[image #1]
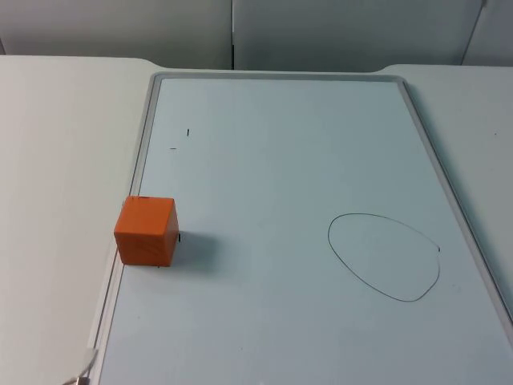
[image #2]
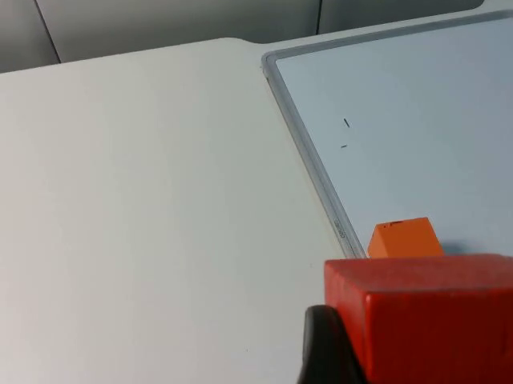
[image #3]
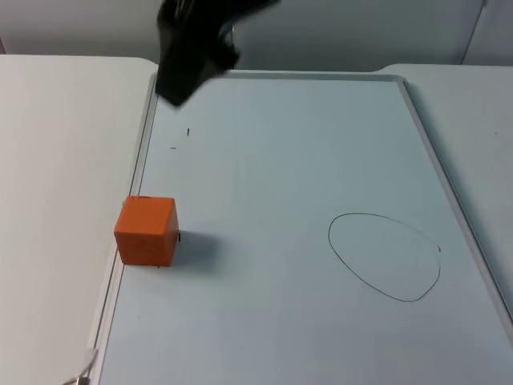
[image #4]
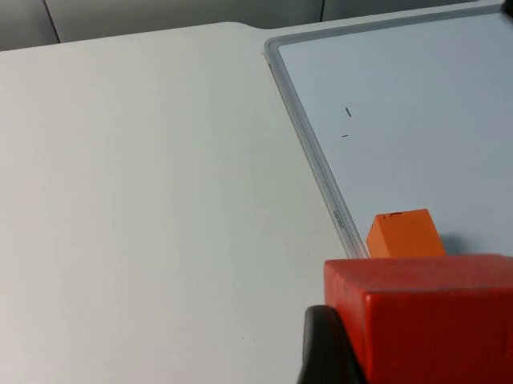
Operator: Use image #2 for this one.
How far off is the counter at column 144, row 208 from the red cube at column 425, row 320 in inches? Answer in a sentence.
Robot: The direct distance between the red cube at column 425, row 320 and the counter at column 144, row 208 works out to 18.1 inches.
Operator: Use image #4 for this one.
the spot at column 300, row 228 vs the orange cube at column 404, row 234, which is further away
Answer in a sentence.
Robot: Comparing the orange cube at column 404, row 234 and the spot at column 300, row 228, the more distant object is the spot at column 300, row 228.
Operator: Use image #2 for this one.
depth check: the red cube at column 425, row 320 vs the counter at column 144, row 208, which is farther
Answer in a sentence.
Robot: From the camera's viewpoint, the farther of the red cube at column 425, row 320 and the counter at column 144, row 208 is the counter.
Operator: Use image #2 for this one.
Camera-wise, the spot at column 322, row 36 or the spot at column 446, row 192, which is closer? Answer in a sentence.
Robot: Between the spot at column 322, row 36 and the spot at column 446, row 192, the one that comes first in depth is the spot at column 446, row 192.
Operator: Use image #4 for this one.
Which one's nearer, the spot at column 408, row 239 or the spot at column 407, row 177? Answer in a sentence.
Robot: Comparing the spot at column 408, row 239 and the spot at column 407, row 177, the smaller distance from the camera belongs to the spot at column 408, row 239.
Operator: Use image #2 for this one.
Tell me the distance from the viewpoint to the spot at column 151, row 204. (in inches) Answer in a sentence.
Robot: From the lens, the spot at column 151, row 204 is about 20.7 inches away.
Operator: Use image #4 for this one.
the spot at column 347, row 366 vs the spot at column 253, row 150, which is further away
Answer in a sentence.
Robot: Out of the spot at column 347, row 366 and the spot at column 253, row 150, the one further from the camera is the spot at column 253, row 150.
